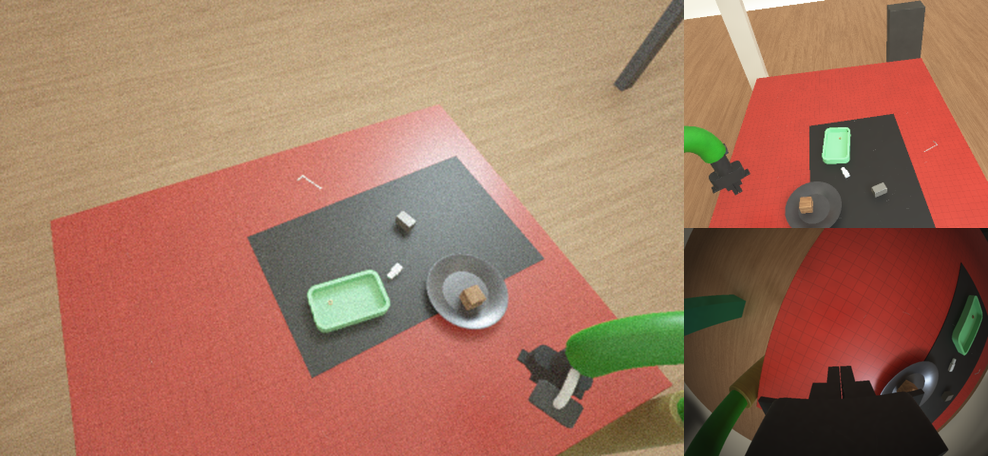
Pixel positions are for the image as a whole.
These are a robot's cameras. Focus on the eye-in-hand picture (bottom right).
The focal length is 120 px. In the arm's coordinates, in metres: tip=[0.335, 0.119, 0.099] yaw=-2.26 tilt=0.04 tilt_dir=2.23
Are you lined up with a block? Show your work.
Block: pixel (907, 386)
Where the gripper would land: (838, 341)
Error right in the picture ~ 0.153 m
Error up in the picture ~ -0.104 m
Picture right, in the arm's axes = (cos(yaw), sin(yaw)) = (cos(-2.26), sin(-2.26)) = (-0.636, -0.772)
Picture up, in the arm's axes = (-sin(yaw), cos(yaw)) = (0.772, -0.636)
Move = error right * picture right + error up * picture up = 0.153 * (-0.636, -0.772) + (-0.104) * (0.772, -0.636) = (-0.178, -0.052) m
New position = tip + move = (0.335, 0.119) + (-0.178, -0.052) = (0.157, 0.067) m
Length of the move = sqrt((-0.178)**2 + (-0.052)**2) = 0.185 m
Lined up (within 0.02 m)? 0.185 >= 0.02, so no
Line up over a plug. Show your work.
Plug: pixel (952, 365)
Where the gripper would land: (838, 341)
Error right in the picture ~ 0.332 m
Error up in the picture ~ -0.081 m
Picture right, in the arm's axes = (cos(yaw), sin(yaw)) = (cos(-2.26), sin(-2.26)) = (-0.636, -0.772)
Picture up, in the arm's axes = (-sin(yaw), cos(yaw)) = (0.772, -0.636)
Move = error right * picture right + error up * picture up = 0.332 * (-0.636, -0.772) + (-0.081) * (0.772, -0.636) = (-0.274, -0.205) m
New position = tip + move = (0.335, 0.119) + (-0.274, -0.205) = (0.061, -0.086) m
Length of the move = sqrt((-0.274)**2 + (-0.205)**2) = 0.342 m
Lined up before the move (within 0.02 m)? 0.342 >= 0.02, so no
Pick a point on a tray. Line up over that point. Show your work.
Tray: pixel (968, 329)
Where the gripper would land: (838, 341)
Error right in the picture ~ 0.395 m
Error up in the picture ~ 0.026 m
Picture right, in the arm's axes = (cos(yaw), sin(yaw)) = (cos(-2.26), sin(-2.26)) = (-0.636, -0.772)
Picture up, in the arm's axes = (-sin(yaw), cos(yaw)) = (0.772, -0.636)
Move = error right * picture right + error up * picture up = 0.395 * (-0.636, -0.772) + 0.026 * (0.772, -0.636) = (-0.231, -0.321) m
New position = tip + move = (0.335, 0.119) + (-0.231, -0.321) = (0.104, -0.202) m
Length of the move = sqrt((-0.231)**2 + (-0.321)**2) = 0.395 m
Lined up before the move (within 0.02 m)? 0.395 >= 0.02, so no
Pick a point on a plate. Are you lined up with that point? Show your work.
Plate: pixel (917, 376)
Where the gripper would land: (838, 341)
Error right in the picture ~ 0.193 m
Error up in the picture ~ -0.096 m
Picture right, in the arm's axes = (cos(yaw), sin(yaw)) = (cos(-2.26), sin(-2.26)) = (-0.636, -0.772)
Picture up, in the arm's axes = (-sin(yaw), cos(yaw)) = (0.772, -0.636)
Move = error right * picture right + error up * picture up = 0.193 * (-0.636, -0.772) + (-0.096) * (0.772, -0.636) = (-0.197, -0.088) m
New position = tip + move = (0.335, 0.119) + (-0.197, -0.088) = (0.138, 0.031) m
Length of the move = sqrt((-0.197)**2 + (-0.088)**2) = 0.216 m
Lined up (within 0.02 m)? 0.216 >= 0.02, so no
